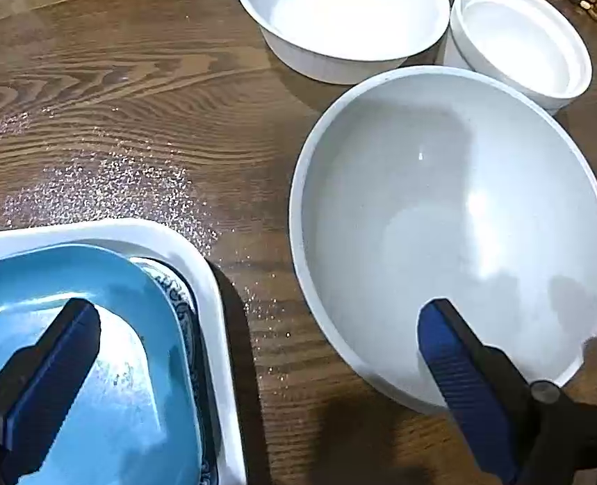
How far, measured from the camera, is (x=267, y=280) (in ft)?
0.64

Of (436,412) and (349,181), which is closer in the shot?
(436,412)

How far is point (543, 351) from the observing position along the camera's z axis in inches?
6.02

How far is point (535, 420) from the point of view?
7.1 cm

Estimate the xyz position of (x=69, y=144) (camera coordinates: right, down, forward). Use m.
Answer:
(-0.125, -0.051, 0.204)

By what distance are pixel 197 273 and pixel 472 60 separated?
0.16m

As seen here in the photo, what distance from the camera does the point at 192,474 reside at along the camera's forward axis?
13.5 cm

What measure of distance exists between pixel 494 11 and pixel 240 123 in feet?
0.53

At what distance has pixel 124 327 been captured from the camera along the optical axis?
16.7 cm

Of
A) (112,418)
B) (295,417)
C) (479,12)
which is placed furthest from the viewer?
(479,12)

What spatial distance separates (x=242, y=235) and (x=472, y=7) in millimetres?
175

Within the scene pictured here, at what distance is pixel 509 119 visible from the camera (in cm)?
17.6

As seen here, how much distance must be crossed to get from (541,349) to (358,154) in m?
0.12

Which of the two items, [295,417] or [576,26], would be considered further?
[576,26]

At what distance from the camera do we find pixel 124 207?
197 mm

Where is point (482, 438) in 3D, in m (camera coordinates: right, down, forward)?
(0.039, 0.042, 0.078)

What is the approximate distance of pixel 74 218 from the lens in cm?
19.3

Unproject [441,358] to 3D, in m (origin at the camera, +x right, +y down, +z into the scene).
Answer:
(0.037, 0.031, 0.103)

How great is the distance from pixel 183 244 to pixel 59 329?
3.11 inches

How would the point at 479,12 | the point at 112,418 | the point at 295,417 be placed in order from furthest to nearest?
1. the point at 479,12
2. the point at 295,417
3. the point at 112,418

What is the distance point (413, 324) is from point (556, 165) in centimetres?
9.9

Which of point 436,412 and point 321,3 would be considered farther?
point 321,3

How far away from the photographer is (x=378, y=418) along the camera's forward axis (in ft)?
0.59
